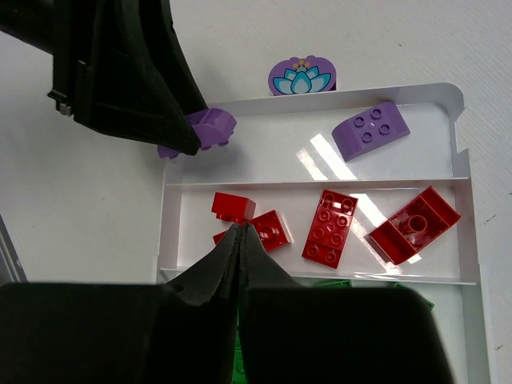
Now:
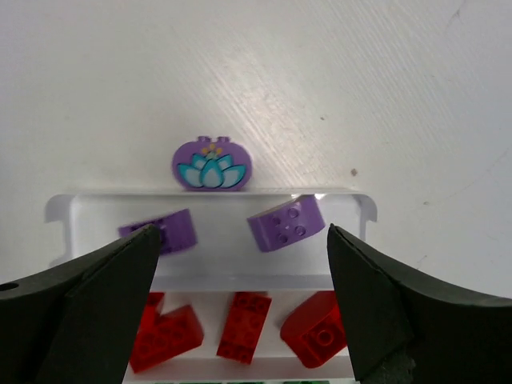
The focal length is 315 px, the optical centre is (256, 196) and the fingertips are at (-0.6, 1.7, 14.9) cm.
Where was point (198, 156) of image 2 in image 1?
[289, 70]
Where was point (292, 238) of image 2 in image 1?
[376, 137]
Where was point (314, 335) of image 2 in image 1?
[405, 221]
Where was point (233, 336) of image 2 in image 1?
[319, 236]
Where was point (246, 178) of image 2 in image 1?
[331, 83]
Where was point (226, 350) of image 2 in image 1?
[311, 251]
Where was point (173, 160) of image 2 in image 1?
[269, 76]
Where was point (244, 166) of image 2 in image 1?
[329, 74]
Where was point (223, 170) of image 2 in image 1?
[311, 79]
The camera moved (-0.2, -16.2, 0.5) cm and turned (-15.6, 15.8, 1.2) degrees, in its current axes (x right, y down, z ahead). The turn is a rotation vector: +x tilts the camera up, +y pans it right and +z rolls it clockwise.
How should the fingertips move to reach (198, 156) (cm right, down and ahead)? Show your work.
Same point in image 1: (289, 70)
Lens distortion: small
Corrected for the turn = (289, 70) rotated by (15.6, -15.8, -1.2) degrees = (195, -47)
Parallax in y = -47 − 156 = -203 px
Pixels from centre = -47 − 196 = -243 px
Depth = (focal length × move down − pixels from centre × move ahead) ÷ parallax = (315 × (-16.2) − (-243) × 0.5) ÷ (-203) = (-5103 − (-121.5)) ÷ (-203) = -4981.5 ÷ (-203) = 24.5 cm
Right of the camera = (x − centre x) × depth ÷ focal length = (198 − 256) × 24.5 ÷ 315 = -4.5 cm
Down from the camera = (y − centre y) × depth ÷ focal length = (156 − 196) × 24.5 ÷ 315 = -3.1 cm
Offset = (right, down, depth) − fingertips = (-4.5, -3.1, 24.5) − (-0.6, 1.7, 14.9) = (-3.9, -4.8, 9.6) cm
If I closed now, would that point be between the fingertips? no
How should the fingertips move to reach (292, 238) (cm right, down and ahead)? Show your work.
Same point in image 1: (376, 137)
Lens distortion: small
Corrected for the turn = (376, 137) rotated by (15.6, -15.8, -1.2) degrees = (288, 46)
Parallax in y = 46 − 238 = -192 px
Pixels from centre = 46 − 196 = -150 px
Depth = (focal length × move down − pixels from centre × move ahead) ÷ parallax = (315 × (-16.2) − (-150) × 0.5) ÷ (-192) = (-5103 − (-75)) ÷ (-192) = -5028 ÷ (-192) = 26.2 cm
Right of the camera = (x − centre x) × depth ÷ focal length = (292 − 256) × 26.2 ÷ 315 = 3.0 cm
Down from the camera = (y − centre y) × depth ÷ focal length = (238 − 196) × 26.2 ÷ 315 = 3.5 cm
Offset = (right, down, depth) − fingertips = (3.0, 3.5, 26.2) − (-0.6, 1.7, 14.9) = (3.6, 1.8, 11.3) cm
If I closed now, would that point be between the fingertips? no
